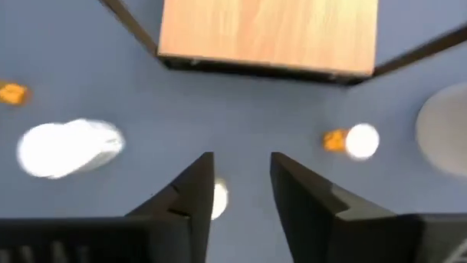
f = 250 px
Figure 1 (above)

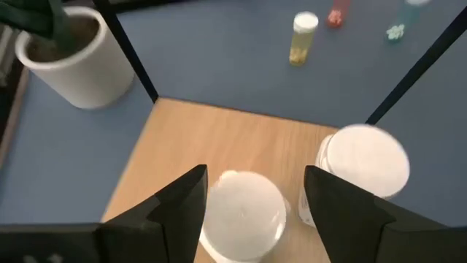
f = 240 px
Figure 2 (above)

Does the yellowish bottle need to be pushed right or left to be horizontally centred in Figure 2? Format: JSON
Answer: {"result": "left"}
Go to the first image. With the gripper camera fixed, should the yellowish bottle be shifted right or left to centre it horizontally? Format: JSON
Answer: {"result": "right"}
